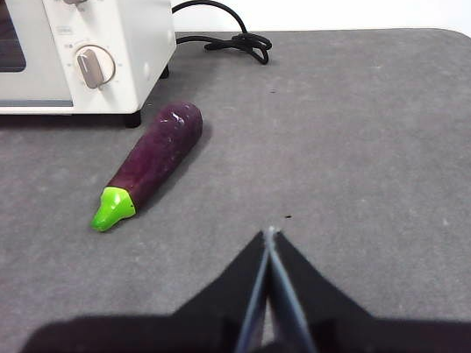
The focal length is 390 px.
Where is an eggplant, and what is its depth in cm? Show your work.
Position in the image: (171, 136)
Edge pixels: (128, 156), (163, 180)
Size in the image = √((163 - 128)² + (180 - 156)²) = 42 px
Actual size ≈ 3.5 cm
Distance = focal length · actual size / size in the image = 390 · 3.5 / 42 = 32.5 cm
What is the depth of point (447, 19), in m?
0.75
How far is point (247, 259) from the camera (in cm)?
10.5
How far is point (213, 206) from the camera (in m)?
0.33
